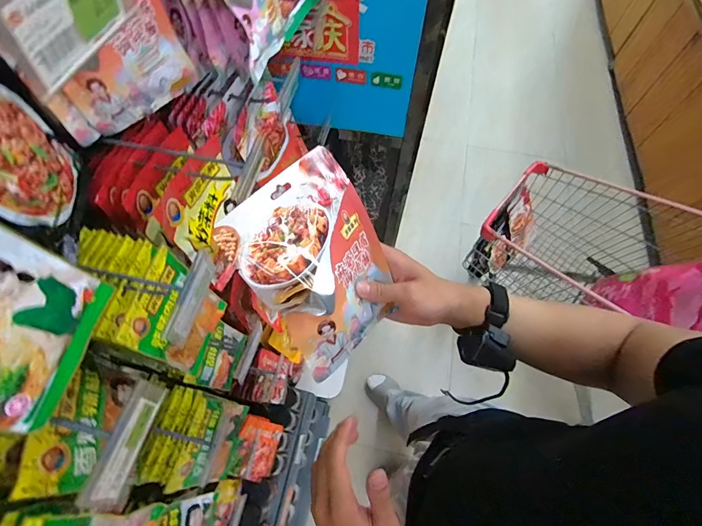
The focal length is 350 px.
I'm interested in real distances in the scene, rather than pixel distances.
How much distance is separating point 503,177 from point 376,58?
126.1cm

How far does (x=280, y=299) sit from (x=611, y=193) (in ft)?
3.718

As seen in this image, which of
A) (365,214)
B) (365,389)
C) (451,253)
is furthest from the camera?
(451,253)

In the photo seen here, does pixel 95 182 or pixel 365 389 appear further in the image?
pixel 365 389

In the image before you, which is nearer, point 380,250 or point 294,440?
point 380,250

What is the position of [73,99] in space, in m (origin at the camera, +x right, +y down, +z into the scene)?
(-0.311, -0.183, 0.387)

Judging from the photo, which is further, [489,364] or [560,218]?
[560,218]

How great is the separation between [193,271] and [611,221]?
122.8 centimetres

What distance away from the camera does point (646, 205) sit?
1.000m

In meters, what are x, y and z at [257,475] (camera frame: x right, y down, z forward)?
(-0.222, 0.505, 0.806)

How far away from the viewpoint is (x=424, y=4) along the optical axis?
0.649m

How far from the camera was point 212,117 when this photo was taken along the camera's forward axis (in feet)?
1.793

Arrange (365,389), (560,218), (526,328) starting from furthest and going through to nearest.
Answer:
1. (365,389)
2. (560,218)
3. (526,328)

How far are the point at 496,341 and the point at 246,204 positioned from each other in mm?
293

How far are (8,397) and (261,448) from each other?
679mm

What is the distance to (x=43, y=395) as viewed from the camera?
9.92 inches

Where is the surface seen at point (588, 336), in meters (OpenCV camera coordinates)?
(0.269, 0.084, 0.396)

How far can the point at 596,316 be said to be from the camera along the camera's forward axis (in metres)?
0.396

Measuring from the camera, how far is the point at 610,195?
1048 millimetres

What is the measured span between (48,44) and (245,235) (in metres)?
0.154

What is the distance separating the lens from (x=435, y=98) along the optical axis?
204.3cm

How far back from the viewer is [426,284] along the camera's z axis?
1.204 feet

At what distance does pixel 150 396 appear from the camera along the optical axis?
330mm
